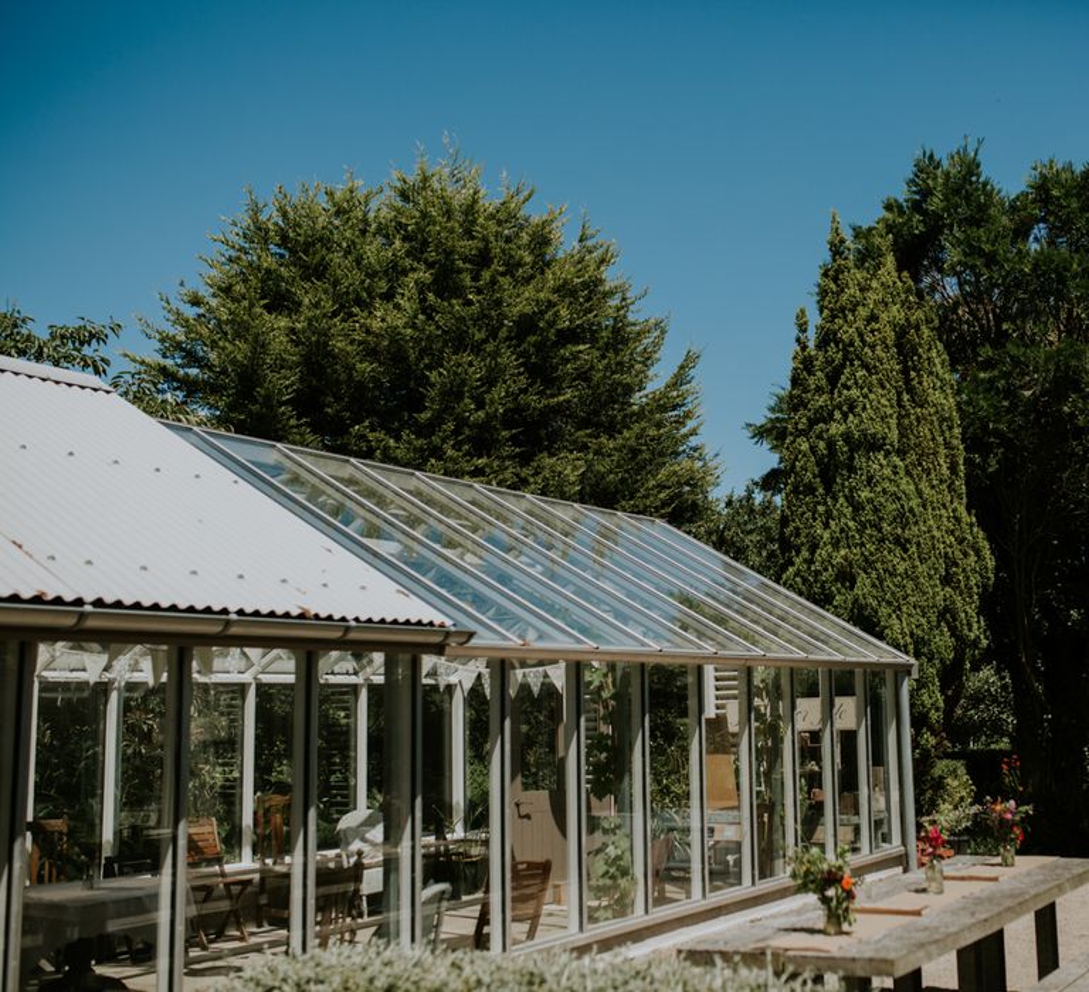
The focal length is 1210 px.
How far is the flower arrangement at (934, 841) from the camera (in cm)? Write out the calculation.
Edges: (933, 821), (933, 863)
True size ≈ 32.3 cm
Size in the image = 863 - 821 = 42 px
Depth = focal length × true size / size in the image = 1210 × 32.3 / 42 = 930.5 cm
